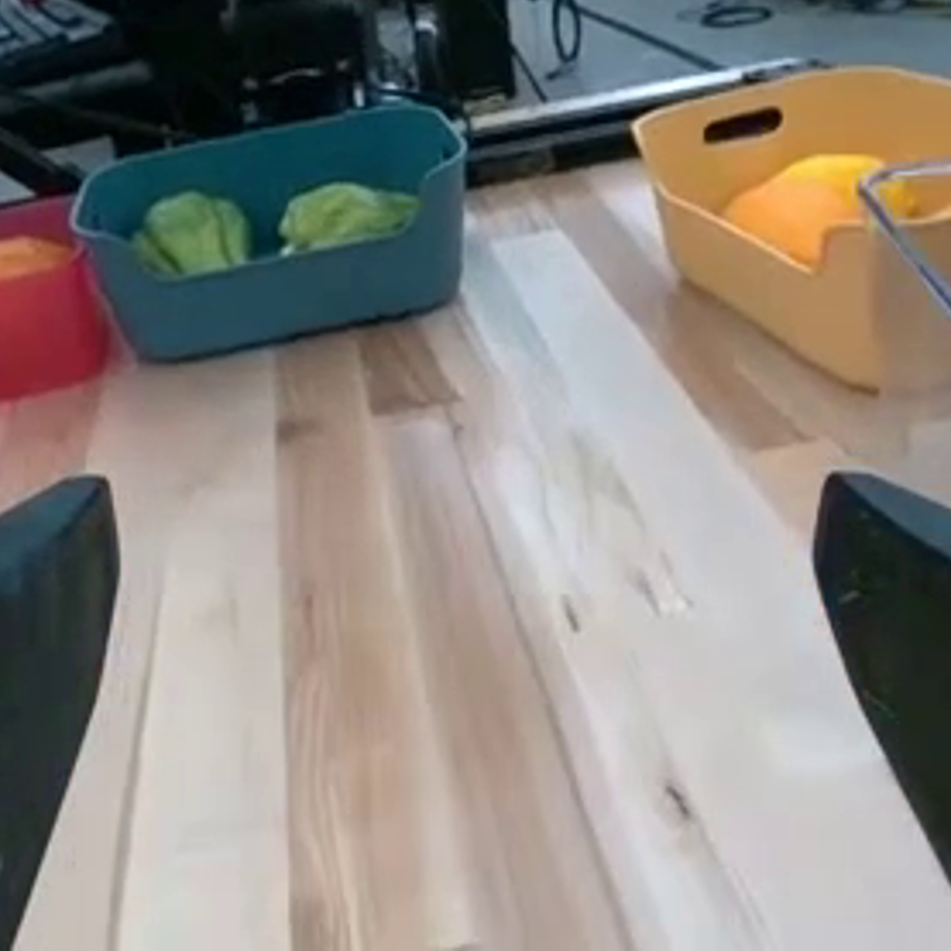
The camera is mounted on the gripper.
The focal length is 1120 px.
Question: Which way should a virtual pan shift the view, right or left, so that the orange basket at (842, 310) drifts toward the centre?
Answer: Right.

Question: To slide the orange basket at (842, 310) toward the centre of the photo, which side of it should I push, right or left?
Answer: Right.

